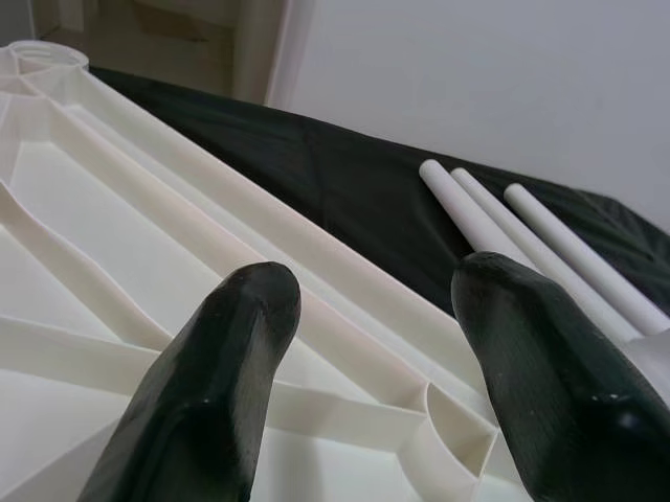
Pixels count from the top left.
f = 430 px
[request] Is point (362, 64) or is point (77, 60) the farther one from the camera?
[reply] Point (362, 64)
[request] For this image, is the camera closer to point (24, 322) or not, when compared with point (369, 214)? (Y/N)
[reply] Y
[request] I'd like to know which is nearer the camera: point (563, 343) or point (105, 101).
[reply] Point (563, 343)
